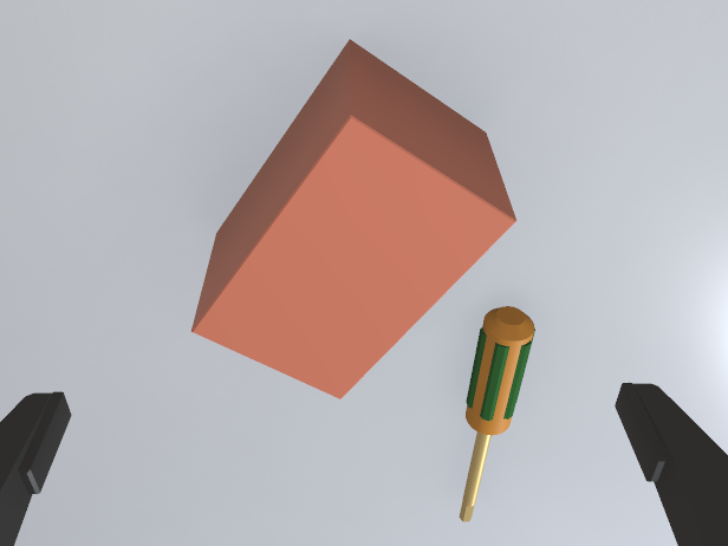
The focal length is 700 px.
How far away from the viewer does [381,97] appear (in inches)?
5.36

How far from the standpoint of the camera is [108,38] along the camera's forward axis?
0.489 feet

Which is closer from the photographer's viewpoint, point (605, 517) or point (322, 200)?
point (322, 200)

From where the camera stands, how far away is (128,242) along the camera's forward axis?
0.18m

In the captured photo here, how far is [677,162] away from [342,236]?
0.09 metres

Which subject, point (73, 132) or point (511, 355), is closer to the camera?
point (73, 132)

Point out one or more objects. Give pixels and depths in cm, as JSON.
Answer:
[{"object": "block", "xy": [352, 227], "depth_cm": 13.4}, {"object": "screwdriver", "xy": [494, 387], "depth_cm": 19.6}]

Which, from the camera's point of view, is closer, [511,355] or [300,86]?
[300,86]

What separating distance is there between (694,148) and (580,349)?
6.8cm

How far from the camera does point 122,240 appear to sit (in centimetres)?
18.1

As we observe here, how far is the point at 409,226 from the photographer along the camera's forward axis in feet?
0.44

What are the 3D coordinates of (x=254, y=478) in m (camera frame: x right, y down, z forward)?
(-0.038, 0.072, 0.244)

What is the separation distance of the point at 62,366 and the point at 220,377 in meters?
0.05

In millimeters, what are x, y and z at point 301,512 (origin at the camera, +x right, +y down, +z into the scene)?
(-23, 88, 257)

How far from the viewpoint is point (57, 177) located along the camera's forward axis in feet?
0.56

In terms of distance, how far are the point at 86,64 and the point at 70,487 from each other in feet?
0.52

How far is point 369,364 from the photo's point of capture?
0.16m

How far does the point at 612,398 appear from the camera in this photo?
222mm
